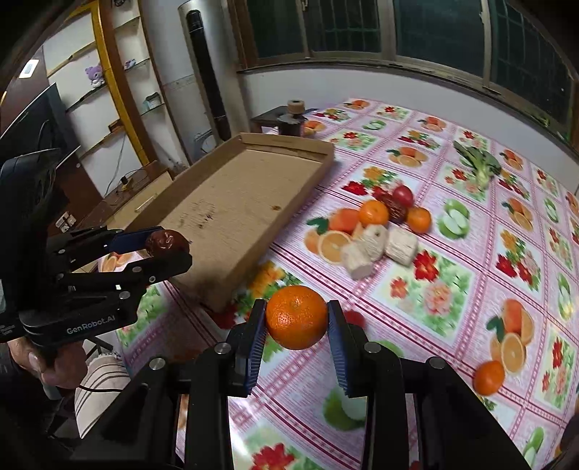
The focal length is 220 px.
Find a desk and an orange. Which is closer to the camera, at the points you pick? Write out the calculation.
Desk: at (452, 289), depth ≈ 19.2 cm
Orange: at (296, 317), depth ≈ 10.1 cm
Compare the depths: 10.1 < 19.2
Closer: orange
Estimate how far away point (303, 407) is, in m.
0.147
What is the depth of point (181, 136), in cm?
173.8
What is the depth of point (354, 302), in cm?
20.4
